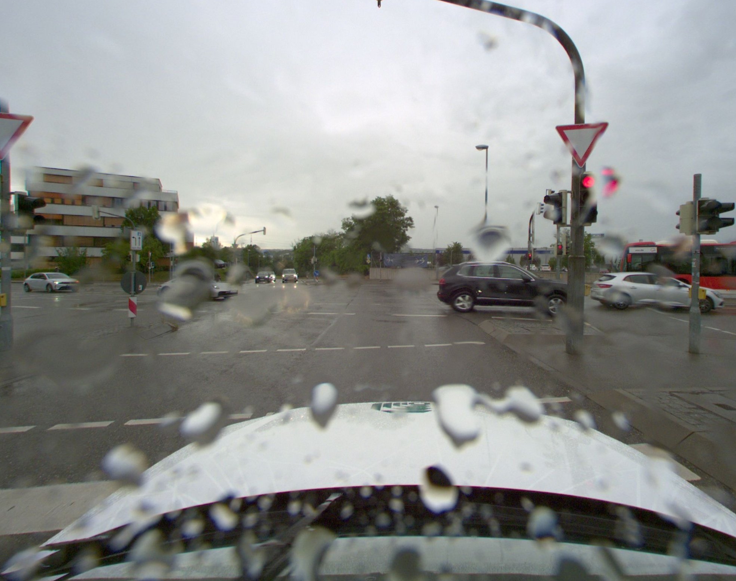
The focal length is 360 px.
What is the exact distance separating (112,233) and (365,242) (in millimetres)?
41284

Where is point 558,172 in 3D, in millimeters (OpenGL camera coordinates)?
(3385, 2053, -6036)

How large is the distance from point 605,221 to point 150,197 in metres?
70.8

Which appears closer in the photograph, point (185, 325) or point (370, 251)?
point (185, 325)

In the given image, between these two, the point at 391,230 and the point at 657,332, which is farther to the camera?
the point at 391,230

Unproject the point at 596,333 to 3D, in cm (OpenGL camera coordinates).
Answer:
(480, -89, -731)

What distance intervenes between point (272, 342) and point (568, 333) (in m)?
5.76

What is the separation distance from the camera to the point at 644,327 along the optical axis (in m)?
8.98

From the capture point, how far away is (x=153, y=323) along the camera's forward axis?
9657 millimetres

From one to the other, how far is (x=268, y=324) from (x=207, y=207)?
3332 cm

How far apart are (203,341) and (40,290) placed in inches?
1118

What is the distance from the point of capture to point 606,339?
7.21 meters

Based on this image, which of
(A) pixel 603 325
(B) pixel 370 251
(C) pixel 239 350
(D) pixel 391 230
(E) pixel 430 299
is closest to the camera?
(C) pixel 239 350

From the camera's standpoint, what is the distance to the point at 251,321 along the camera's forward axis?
11098 millimetres

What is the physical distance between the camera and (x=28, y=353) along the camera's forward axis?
23.2 ft

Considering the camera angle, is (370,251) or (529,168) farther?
(370,251)

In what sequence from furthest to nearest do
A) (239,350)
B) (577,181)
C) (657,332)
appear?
(657,332)
(239,350)
(577,181)

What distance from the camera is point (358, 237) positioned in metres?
52.3

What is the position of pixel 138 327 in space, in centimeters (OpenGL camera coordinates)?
(-553, -85, -942)

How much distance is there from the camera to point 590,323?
31.2 ft

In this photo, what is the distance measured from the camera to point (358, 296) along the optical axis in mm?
19674

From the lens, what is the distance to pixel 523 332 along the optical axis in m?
7.34

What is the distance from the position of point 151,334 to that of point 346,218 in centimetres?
5079
